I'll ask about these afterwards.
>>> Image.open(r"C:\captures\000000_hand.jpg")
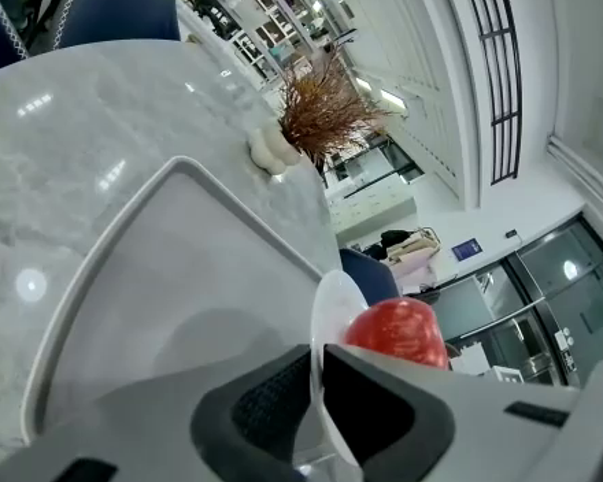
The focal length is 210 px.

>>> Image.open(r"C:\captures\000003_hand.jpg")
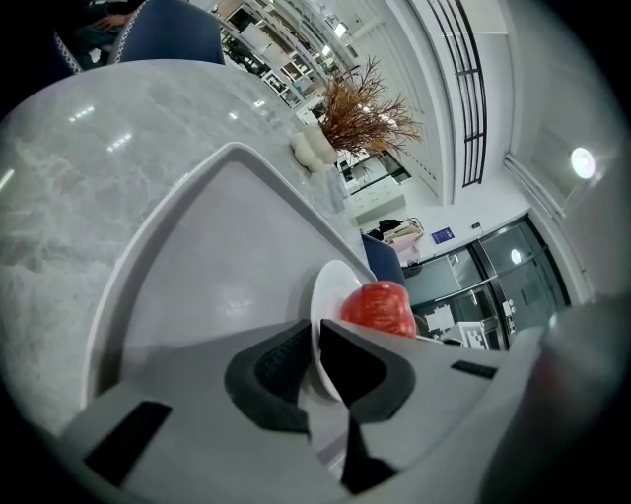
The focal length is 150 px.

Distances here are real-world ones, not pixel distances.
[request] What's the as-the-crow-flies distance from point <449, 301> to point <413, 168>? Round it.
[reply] 3.7 meters.
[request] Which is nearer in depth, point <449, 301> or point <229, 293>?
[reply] Point <229, 293>.
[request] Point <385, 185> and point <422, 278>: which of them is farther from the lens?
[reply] Point <385, 185>.
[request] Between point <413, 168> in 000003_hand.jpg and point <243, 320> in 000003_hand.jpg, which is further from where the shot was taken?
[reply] Point <413, 168> in 000003_hand.jpg.
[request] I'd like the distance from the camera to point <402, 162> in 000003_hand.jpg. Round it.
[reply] 4.0 meters.
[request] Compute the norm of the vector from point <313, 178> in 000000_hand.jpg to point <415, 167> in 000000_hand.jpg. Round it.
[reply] 4.9 meters.
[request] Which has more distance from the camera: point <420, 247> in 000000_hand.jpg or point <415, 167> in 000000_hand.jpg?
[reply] Point <415, 167> in 000000_hand.jpg.
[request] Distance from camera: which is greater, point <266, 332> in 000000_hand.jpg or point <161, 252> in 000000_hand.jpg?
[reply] Point <266, 332> in 000000_hand.jpg.
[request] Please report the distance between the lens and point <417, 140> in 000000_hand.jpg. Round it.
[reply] 4.1 meters.
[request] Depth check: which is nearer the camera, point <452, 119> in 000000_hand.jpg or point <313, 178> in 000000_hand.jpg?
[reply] Point <313, 178> in 000000_hand.jpg.
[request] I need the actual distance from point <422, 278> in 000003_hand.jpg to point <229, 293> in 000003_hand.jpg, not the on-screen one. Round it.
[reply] 3.8 meters.
